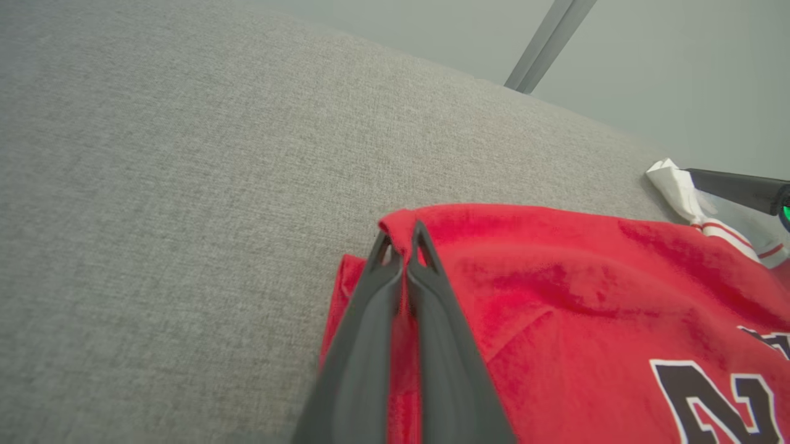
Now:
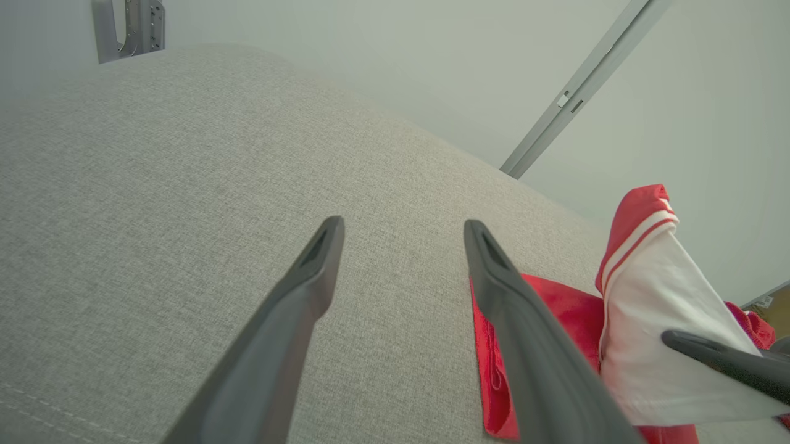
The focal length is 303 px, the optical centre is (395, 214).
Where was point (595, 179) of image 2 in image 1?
[633, 72]
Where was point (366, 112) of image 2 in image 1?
[260, 42]
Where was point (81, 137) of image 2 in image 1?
out of view
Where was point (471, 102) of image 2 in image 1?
out of view
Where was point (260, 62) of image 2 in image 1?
out of view
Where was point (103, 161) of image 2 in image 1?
out of view
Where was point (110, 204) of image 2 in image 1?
out of view
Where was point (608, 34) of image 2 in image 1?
out of view
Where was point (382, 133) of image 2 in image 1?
[296, 81]
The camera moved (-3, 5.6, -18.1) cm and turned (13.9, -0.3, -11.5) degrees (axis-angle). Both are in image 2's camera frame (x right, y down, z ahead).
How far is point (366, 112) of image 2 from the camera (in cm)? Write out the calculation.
Same point in image 1: (260, 42)
Lens distortion: small
Without the rotation = (260, 42) rotated by (-13.9, 0.3, 11.5) degrees = (302, 109)
Shift in x = 302 − 366 = -64 px
Pixels from centre = 302 − 395 = -93 px
Depth = (focal length × move right − pixels from centre × move ahead) ÷ shift = (303 × (-3) − (-93) × (-18.1)) ÷ (-64) = (-909 − 1683.3) ÷ (-64) = -2592.3 ÷ (-64) = 40.5 cm
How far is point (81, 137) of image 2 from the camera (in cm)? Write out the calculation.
Same point in image 1: out of view, so can't triangulate
Depth ≈ 19.4 cm
